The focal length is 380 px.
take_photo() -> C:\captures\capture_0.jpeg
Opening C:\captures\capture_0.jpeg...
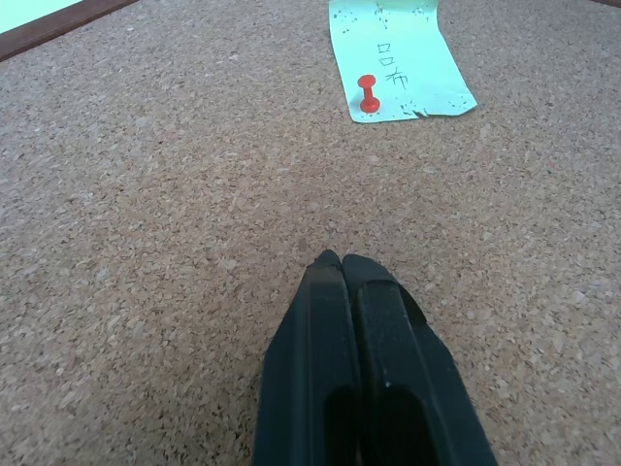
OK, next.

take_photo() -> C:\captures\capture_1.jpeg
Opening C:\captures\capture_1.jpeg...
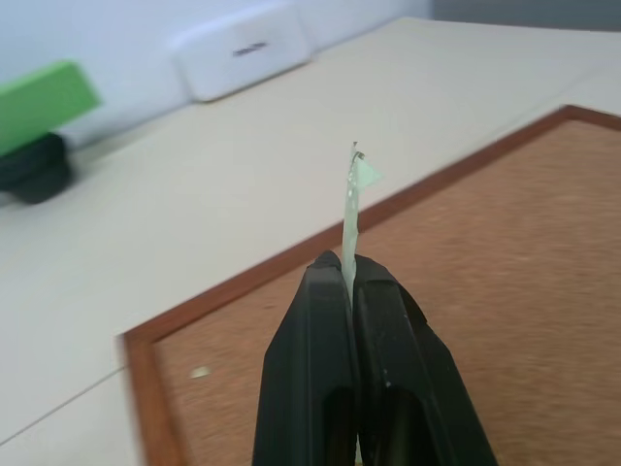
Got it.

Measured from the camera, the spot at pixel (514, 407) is 15.5 cm away.
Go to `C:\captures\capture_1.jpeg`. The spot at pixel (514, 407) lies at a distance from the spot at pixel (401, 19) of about 81.3 cm.
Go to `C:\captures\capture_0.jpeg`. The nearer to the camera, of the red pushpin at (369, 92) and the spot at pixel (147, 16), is the red pushpin at (369, 92).
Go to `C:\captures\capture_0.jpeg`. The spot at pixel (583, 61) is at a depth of 16.9 cm.
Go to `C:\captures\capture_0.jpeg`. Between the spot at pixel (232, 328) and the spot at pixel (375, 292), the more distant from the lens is the spot at pixel (232, 328).
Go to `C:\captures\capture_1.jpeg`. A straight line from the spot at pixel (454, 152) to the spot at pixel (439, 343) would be 29.8 cm long.
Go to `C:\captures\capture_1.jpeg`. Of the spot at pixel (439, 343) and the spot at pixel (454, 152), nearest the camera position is the spot at pixel (439, 343).
